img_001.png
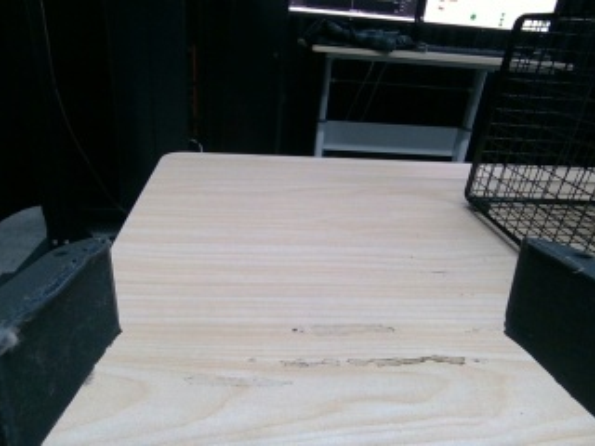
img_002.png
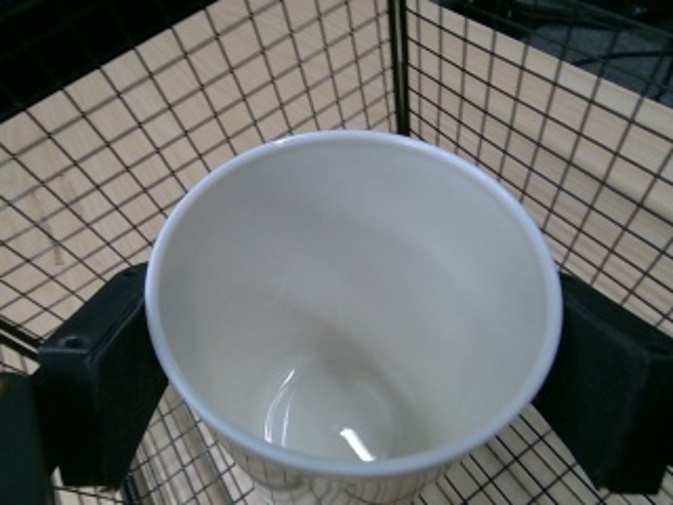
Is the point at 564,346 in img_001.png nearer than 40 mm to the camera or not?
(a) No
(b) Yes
(a)
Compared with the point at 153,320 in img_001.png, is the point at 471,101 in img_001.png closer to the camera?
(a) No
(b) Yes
(a)
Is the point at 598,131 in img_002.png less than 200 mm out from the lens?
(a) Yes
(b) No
(b)
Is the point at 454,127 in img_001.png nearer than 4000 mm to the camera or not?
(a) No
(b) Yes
(b)
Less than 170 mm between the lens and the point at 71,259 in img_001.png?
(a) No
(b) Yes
(b)
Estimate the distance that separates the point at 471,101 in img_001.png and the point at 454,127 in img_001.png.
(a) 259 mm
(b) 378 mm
(a)
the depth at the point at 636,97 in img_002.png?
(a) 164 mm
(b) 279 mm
(b)
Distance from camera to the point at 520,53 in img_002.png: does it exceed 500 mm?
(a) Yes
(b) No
(b)
